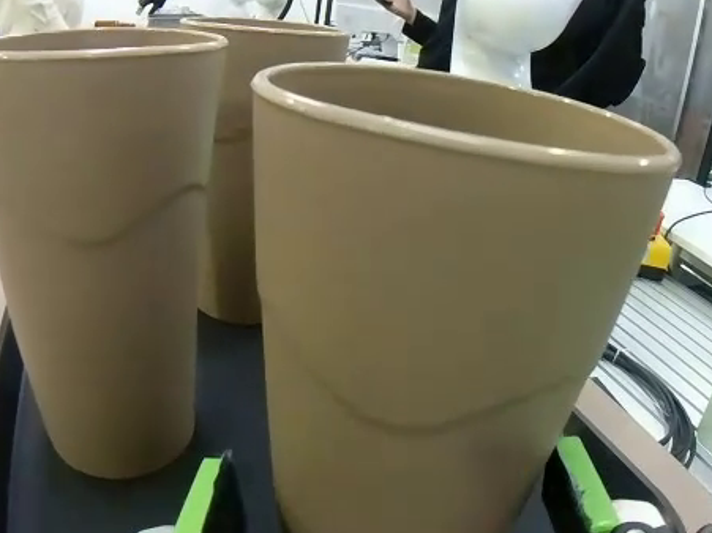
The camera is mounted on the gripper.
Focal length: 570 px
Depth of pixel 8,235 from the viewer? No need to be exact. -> Estimated at 15 cm.
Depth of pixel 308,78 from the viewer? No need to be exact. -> Estimated at 12 cm.
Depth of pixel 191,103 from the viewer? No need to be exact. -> Estimated at 15 cm.
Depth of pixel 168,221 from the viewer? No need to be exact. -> Estimated at 16 cm.
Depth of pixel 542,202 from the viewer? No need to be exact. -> Estimated at 7 cm.
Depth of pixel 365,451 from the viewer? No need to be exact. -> Estimated at 10 cm.
